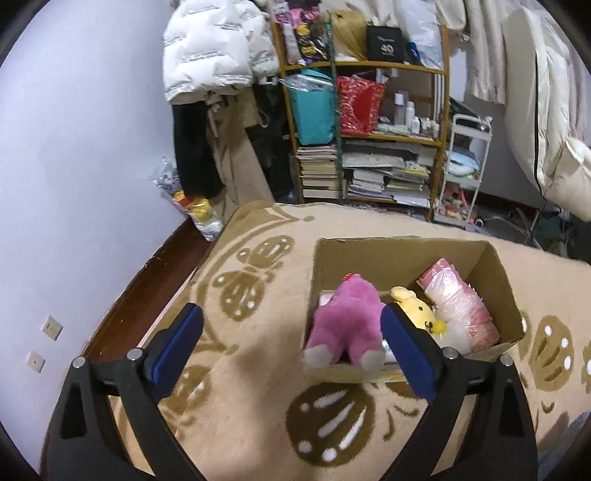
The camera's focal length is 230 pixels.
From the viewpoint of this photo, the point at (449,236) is 15.6 inches away.
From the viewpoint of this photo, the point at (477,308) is 7.6 inches away.
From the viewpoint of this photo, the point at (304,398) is 9.1 inches away.
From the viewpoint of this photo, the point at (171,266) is 43.9 inches away.
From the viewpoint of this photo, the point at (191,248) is 47.4 inches away.
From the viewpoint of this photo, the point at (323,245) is 10.5 inches away.
